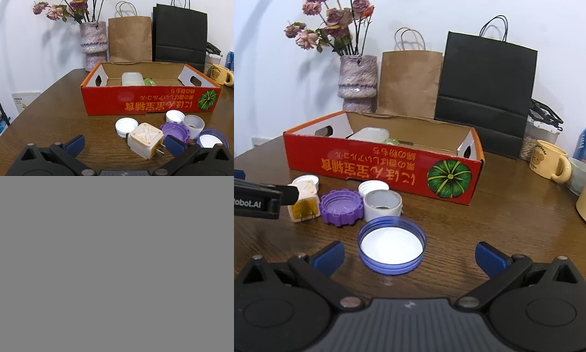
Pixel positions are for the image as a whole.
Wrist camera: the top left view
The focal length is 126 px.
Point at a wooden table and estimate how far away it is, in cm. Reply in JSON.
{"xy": [50, 113], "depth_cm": 28.7}
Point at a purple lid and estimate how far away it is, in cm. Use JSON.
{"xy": [175, 131], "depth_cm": 20.8}
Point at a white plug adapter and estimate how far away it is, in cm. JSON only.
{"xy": [145, 140], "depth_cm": 17.2}
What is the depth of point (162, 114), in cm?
27.6
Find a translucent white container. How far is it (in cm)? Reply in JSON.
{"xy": [132, 78], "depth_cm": 36.4}
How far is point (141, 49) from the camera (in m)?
0.544
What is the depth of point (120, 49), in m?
0.565
